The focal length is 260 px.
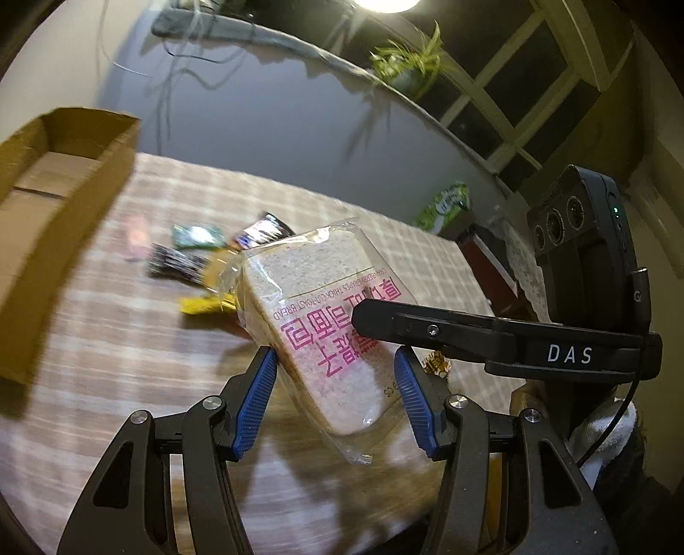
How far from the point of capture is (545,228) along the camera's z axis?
0.140 m

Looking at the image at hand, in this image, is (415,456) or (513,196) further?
(513,196)

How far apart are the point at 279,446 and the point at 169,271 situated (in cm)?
15.4

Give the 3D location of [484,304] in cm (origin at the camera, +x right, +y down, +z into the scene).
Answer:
(29.4, 4.1, 46.6)

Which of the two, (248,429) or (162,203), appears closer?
(248,429)

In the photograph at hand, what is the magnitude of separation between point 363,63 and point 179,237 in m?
0.691

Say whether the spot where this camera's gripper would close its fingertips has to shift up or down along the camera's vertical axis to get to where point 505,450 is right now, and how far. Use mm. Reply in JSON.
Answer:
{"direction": "down", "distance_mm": 19}

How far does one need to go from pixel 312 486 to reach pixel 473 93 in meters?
2.034

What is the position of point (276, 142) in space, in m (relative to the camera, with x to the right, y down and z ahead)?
(-0.168, -0.394, 0.645)

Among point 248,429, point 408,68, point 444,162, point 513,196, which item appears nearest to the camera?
point 248,429

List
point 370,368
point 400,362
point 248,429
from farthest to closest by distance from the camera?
point 370,368
point 400,362
point 248,429

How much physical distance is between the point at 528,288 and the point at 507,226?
355 millimetres

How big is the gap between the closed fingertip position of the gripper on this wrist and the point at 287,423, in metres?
0.080

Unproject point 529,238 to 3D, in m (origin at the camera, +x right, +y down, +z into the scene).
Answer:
(0.997, -0.234, 1.088)

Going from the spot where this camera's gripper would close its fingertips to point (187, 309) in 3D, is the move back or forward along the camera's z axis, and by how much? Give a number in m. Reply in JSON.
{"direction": "forward", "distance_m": 0.033}

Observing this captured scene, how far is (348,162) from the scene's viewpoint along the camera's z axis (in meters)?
0.765

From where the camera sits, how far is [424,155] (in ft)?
2.638

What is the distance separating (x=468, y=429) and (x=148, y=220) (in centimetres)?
27.1

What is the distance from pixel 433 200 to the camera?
3.186 ft

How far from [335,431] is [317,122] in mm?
735

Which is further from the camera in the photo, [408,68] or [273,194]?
[408,68]

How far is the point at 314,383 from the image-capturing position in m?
0.113

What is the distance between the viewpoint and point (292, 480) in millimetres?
138

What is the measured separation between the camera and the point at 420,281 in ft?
1.238

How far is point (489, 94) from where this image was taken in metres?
1.247

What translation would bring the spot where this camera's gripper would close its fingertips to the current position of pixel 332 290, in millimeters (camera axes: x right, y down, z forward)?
(-2, -31, 9)

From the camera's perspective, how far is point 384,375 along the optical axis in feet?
0.421
